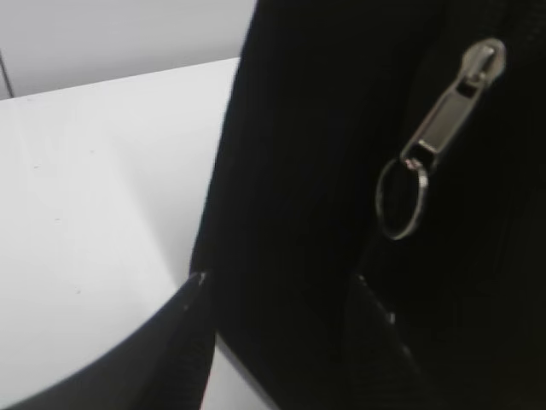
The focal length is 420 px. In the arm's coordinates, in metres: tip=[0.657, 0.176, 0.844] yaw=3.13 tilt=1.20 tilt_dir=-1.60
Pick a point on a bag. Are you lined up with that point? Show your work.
Bag: pixel (378, 281)
Going straight down, the gripper lands at: (271, 401)
Offset right in the picture ≈ 0.025 m
Offset up in the picture ≈ 0.003 m
Picture right, in the arm's axes = (cos(yaw), sin(yaw)) = (cos(3.13), sin(3.13)) = (-1.000, 0.012)
Picture up, in the arm's axes = (-sin(yaw), cos(yaw)) = (-0.012, -1.000)
Move = offset right * picture right + offset up * picture up = 0.025 * (-1.000, 0.012) + 0.003 * (-0.012, -1.000) = (-0.025, -0.003) m
New position = tip + move = (0.657, 0.176) + (-0.025, -0.003) = (0.632, 0.173) m
Length of the move = sqrt((-0.025)^2 + (-0.003)^2) = 0.025 m
Lined up (within 0.02 m)? 0.025 >= 0.02, so no
